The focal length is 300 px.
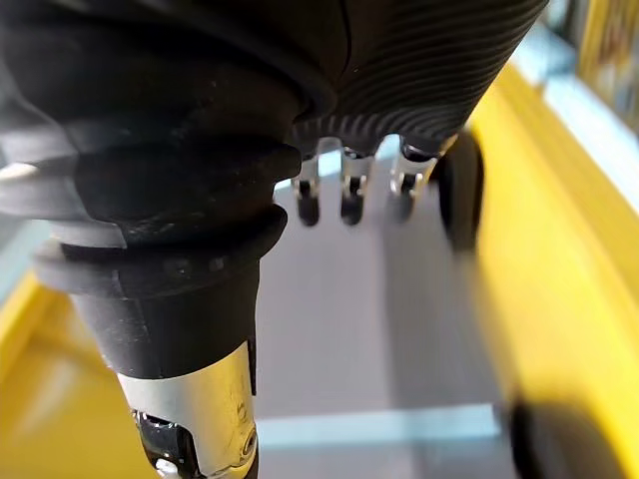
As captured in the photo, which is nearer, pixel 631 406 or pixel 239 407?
pixel 239 407

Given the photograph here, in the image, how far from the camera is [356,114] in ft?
0.29

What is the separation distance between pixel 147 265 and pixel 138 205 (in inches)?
0.52

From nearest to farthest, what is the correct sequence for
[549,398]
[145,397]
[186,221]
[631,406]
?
[186,221], [145,397], [631,406], [549,398]

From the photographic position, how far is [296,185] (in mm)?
157

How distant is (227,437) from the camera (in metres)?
0.10

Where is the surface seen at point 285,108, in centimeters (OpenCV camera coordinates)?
(-0.5, -2.9, 6.1)

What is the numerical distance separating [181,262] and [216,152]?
2.2 cm

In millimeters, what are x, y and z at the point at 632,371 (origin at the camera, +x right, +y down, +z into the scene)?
(160, 61, 147)

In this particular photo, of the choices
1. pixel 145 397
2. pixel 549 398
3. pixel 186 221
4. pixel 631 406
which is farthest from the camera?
pixel 549 398

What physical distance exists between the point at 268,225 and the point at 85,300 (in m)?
0.04

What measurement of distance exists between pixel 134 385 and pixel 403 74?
104 millimetres

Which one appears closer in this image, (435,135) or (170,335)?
(170,335)

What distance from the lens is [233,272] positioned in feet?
0.22

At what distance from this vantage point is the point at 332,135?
0.339ft

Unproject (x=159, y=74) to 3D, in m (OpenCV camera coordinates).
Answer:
(-0.022, -0.025, 0.043)

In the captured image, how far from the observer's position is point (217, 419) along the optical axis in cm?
8.9

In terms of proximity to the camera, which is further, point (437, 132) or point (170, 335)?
point (437, 132)

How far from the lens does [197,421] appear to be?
8.6 centimetres

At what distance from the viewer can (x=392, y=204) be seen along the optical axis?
171 millimetres

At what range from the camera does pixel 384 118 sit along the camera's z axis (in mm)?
93

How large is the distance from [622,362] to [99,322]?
0.783 ft

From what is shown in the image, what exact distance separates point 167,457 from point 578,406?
24.3cm
